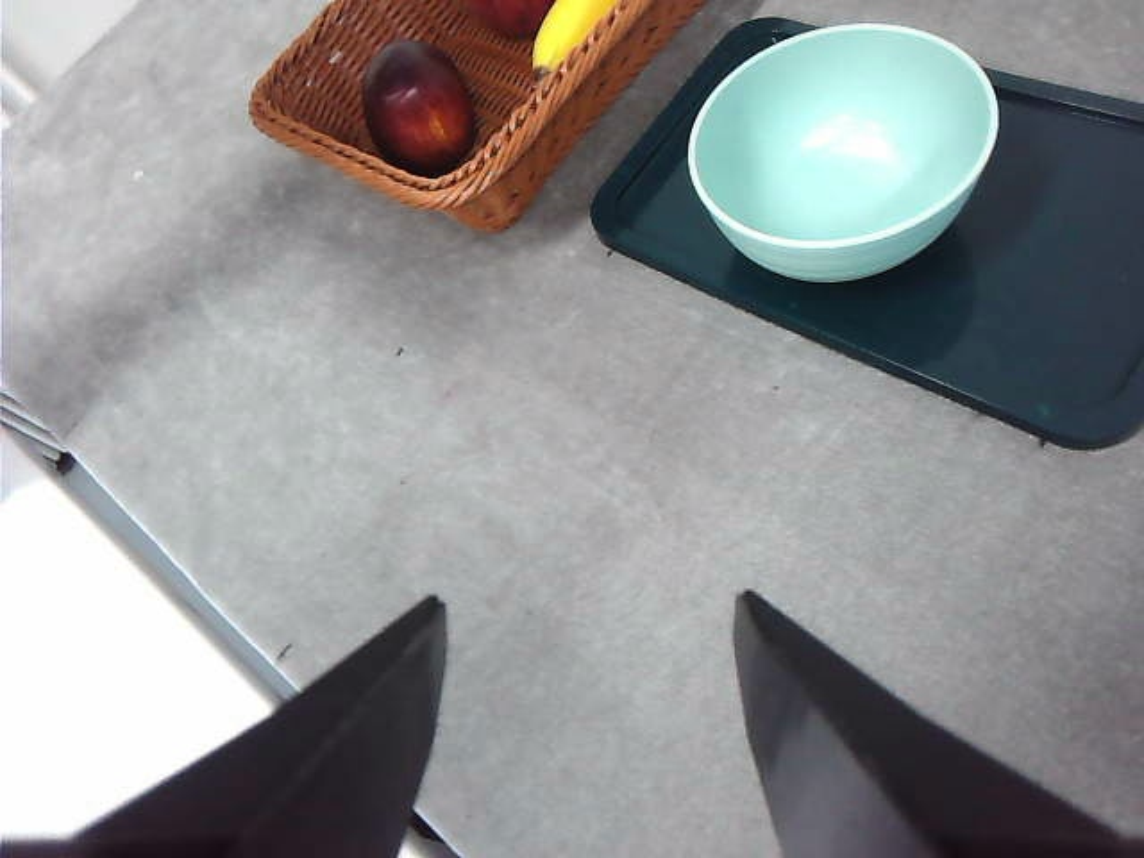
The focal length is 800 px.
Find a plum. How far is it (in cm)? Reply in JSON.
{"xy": [417, 106], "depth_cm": 42.5}
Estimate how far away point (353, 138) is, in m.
0.502
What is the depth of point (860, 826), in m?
0.078
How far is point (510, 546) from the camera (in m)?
0.354
